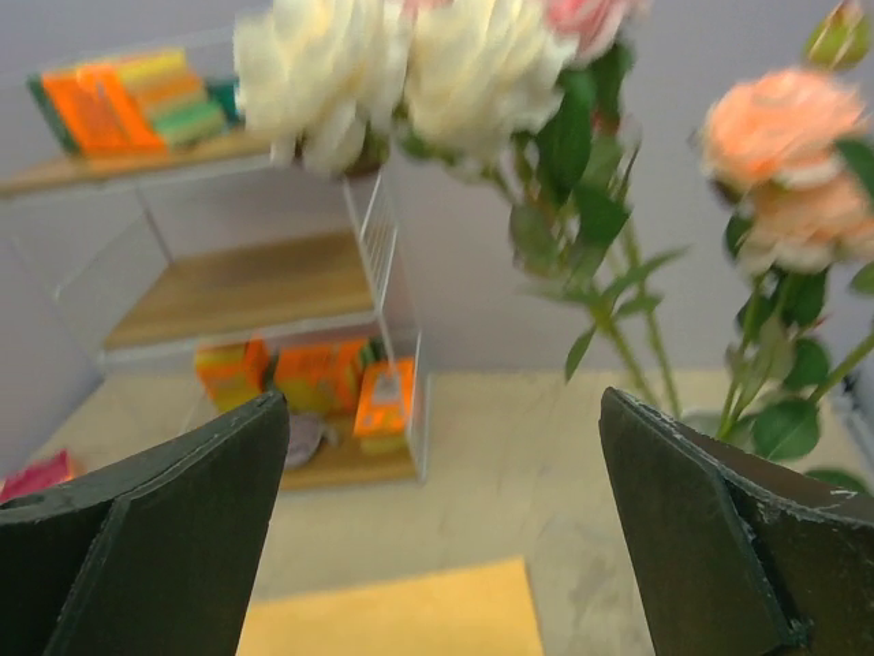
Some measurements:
State the lateral offset of the orange paper sheet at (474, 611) with respect to the gripper tips. Report lengths in cm. Round it. Digits only. Count left as positive.
-3
What forward distance along the gripper's pointing direction separates the fingertips from the orange paper sheet? Report lengths in cm. Round it. Digits only.
4
